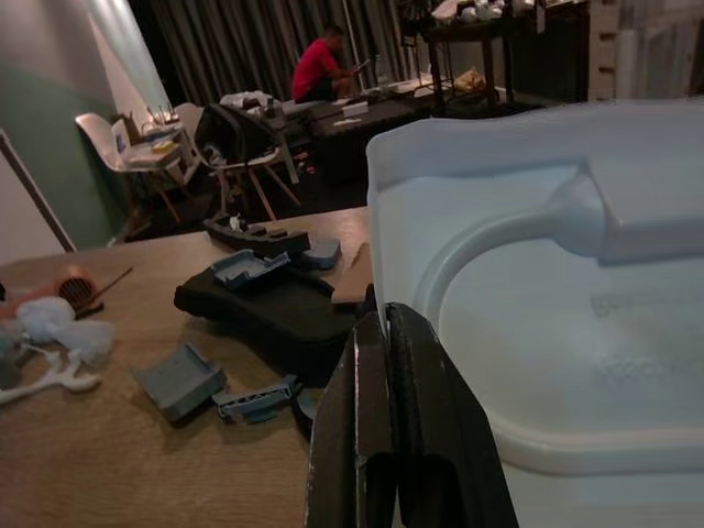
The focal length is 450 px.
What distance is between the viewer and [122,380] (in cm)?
36.2

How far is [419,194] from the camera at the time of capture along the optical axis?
0.149 m

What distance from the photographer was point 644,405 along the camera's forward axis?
112mm

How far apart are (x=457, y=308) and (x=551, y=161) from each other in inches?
2.52

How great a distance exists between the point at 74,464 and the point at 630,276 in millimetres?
335

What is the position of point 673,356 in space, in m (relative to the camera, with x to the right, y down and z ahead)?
(0.085, 0.027, 0.117)

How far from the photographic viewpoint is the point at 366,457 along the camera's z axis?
63 mm

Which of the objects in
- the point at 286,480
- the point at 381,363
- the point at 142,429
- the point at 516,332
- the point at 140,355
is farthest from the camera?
the point at 140,355

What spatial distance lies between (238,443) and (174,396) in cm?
6.3

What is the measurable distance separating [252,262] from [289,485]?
0.713ft

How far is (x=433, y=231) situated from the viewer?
140 millimetres

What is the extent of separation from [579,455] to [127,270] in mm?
586

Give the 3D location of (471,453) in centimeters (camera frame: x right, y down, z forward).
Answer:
(1.7, 2.9, 6.5)

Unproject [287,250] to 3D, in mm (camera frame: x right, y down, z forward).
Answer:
(-57, -5, 401)

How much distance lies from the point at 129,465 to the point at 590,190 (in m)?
0.297

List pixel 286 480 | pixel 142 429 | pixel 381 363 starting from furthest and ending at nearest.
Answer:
pixel 142 429 > pixel 286 480 > pixel 381 363

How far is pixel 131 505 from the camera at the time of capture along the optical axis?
0.252 meters

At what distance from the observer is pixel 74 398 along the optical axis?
355 mm

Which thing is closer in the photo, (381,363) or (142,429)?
(381,363)

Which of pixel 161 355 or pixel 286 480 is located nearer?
pixel 286 480

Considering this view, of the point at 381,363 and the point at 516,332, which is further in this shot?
the point at 516,332

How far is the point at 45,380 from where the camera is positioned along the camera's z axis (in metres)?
0.379

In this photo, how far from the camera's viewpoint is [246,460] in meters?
0.259
